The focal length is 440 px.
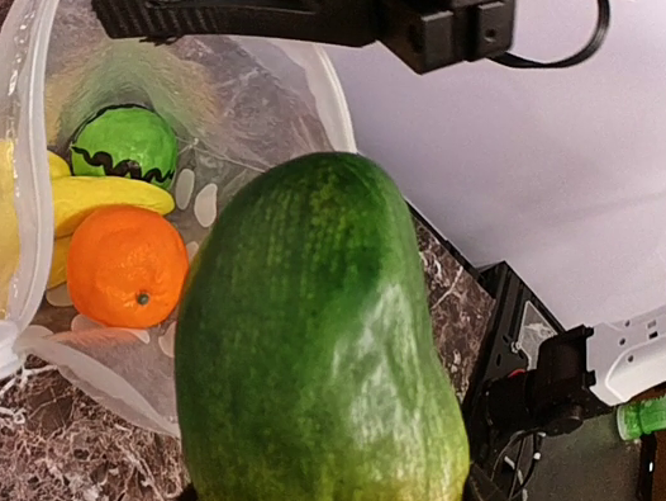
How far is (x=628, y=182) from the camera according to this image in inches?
17.32

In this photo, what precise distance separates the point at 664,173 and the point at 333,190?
0.53 metres

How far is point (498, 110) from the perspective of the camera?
0.46 metres

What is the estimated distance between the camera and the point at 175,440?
269mm

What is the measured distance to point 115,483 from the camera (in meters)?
0.23

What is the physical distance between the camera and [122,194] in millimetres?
250

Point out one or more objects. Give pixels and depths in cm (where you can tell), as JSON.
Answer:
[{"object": "banana", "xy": [106, 197], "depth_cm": 24.3}, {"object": "bag", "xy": [252, 89]}, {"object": "large green fruit", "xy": [322, 368], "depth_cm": 6.0}, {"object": "zipper", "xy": [25, 122], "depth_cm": 8.1}]

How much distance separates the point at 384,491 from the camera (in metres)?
0.06

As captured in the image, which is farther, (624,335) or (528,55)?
(528,55)

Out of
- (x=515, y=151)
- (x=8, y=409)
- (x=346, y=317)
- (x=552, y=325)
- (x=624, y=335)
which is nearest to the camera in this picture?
(x=346, y=317)

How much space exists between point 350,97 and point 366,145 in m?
0.07

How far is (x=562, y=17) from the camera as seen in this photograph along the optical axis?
1.189 feet

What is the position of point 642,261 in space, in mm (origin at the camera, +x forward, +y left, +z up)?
(493, -426, -14)

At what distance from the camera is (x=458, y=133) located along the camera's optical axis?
0.50 m

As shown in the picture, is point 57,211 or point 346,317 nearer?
point 346,317

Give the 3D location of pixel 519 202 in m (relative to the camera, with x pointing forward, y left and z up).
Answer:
(0.524, -0.241, 0.062)

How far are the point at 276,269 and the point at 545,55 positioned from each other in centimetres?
46.0

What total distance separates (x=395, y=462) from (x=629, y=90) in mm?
491
